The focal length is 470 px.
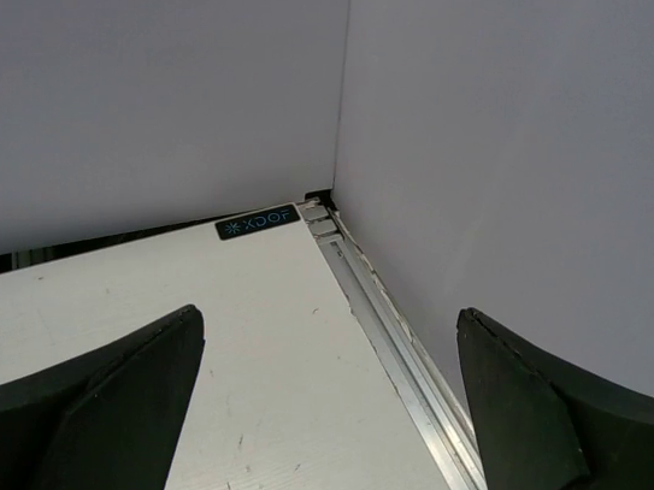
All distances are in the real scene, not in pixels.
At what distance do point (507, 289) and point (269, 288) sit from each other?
283 mm

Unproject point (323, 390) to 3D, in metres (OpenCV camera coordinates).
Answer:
(-0.004, 0.152, 0.488)

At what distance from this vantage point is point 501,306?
409 millimetres

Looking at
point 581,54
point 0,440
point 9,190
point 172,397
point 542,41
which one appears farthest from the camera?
point 9,190

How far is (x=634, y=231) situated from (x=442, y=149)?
190 millimetres

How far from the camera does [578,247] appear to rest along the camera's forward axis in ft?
1.026

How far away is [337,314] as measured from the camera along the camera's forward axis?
21.67 inches

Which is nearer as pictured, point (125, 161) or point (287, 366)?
point (287, 366)

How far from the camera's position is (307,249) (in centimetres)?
61.2

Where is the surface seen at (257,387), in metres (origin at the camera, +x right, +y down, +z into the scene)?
(-0.072, 0.147, 0.486)

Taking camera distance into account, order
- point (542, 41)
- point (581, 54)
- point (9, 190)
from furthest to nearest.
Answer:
point (9, 190)
point (542, 41)
point (581, 54)

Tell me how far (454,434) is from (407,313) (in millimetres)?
157

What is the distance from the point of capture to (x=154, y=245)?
1.977 feet

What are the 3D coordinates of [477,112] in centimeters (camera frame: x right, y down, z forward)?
(11.8, -10.4, 36.9)

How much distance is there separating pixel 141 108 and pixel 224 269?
0.200 metres

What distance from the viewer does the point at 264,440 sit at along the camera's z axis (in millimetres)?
452

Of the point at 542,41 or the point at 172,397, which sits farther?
the point at 542,41

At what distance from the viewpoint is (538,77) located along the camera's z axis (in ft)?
1.007

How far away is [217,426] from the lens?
0.458 meters

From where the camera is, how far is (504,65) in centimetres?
33.2

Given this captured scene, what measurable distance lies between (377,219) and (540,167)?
0.278m

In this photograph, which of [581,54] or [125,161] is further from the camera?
[125,161]

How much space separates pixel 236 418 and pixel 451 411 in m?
0.230
